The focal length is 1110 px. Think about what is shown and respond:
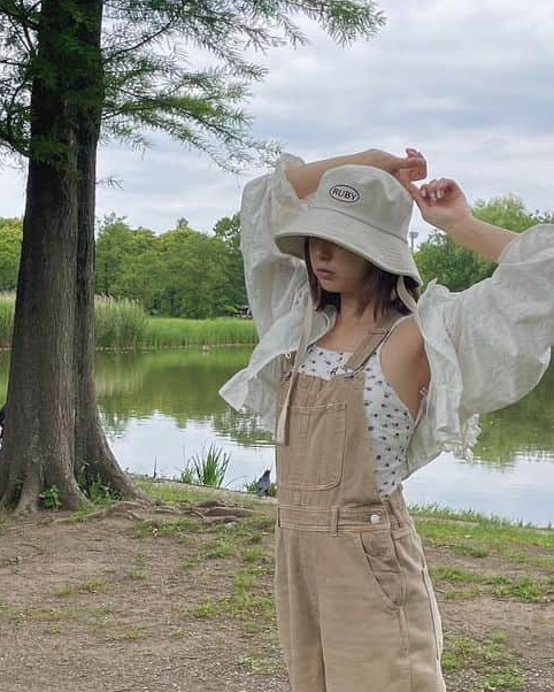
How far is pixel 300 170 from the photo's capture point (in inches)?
108

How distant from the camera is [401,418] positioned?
7.73 ft

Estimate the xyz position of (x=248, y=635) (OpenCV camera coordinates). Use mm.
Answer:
(-146, 1487, 5705)

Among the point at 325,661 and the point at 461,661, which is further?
the point at 461,661

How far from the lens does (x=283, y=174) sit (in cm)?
276

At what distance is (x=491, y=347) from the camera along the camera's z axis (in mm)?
2237

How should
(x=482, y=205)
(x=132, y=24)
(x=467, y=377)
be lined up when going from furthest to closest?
(x=482, y=205) > (x=132, y=24) > (x=467, y=377)

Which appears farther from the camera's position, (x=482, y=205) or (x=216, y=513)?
(x=482, y=205)

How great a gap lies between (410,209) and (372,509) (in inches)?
26.6

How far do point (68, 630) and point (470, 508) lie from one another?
7.50 meters

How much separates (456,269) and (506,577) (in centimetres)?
3137

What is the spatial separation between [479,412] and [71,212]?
6.78 metres

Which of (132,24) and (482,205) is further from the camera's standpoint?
(482,205)

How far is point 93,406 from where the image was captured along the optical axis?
9356mm

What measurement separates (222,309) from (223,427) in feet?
146

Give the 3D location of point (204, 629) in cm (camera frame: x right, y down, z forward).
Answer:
(-38, 149, 581)

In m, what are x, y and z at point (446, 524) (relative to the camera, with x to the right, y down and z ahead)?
(1.49, 1.58, 9.86)

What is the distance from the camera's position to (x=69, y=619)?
5.96m

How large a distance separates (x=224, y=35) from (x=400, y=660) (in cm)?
681

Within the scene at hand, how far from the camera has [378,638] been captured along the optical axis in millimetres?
2262

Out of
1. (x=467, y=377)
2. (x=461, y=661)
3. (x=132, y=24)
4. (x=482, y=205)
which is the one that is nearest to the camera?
(x=467, y=377)

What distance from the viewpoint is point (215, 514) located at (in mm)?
8781

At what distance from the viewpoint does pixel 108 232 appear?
6777 cm
